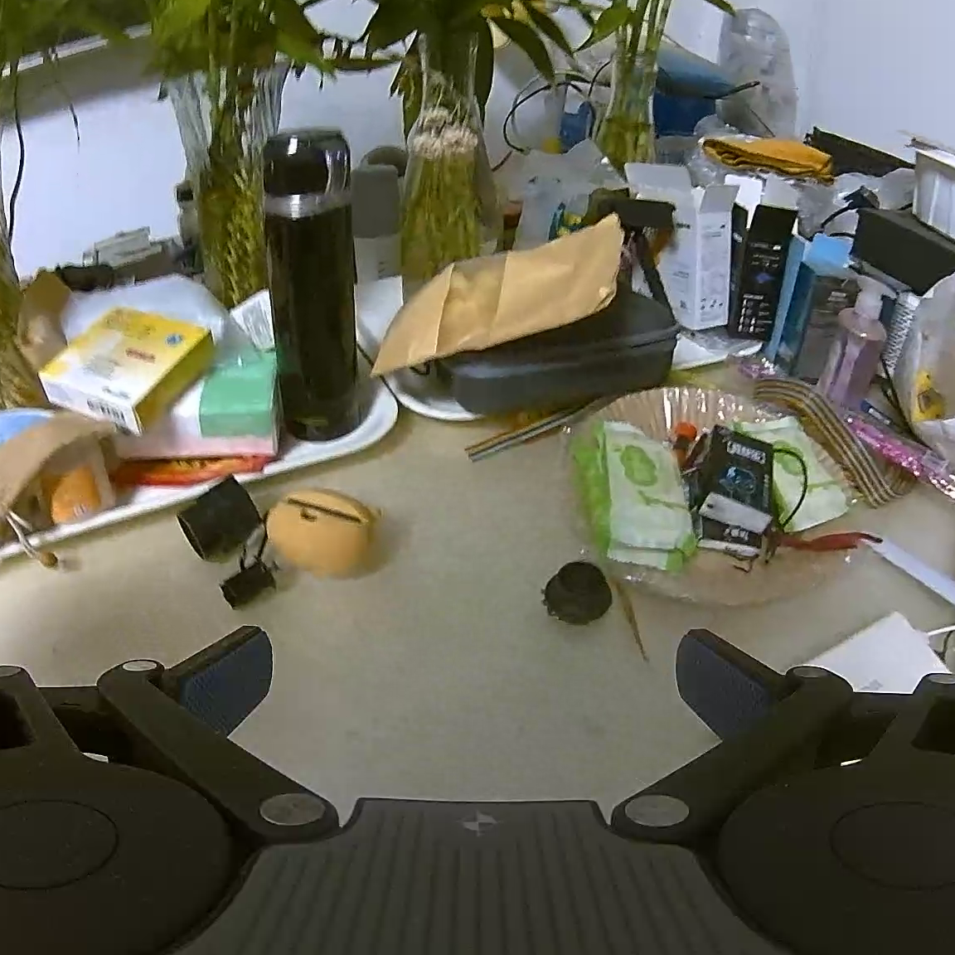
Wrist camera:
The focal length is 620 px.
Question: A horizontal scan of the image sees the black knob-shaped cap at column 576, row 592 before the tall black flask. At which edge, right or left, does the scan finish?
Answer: left

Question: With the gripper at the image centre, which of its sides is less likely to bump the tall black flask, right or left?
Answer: right

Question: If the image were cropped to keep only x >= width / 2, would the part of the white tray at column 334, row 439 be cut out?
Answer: yes

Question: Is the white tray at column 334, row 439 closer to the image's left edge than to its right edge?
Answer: yes

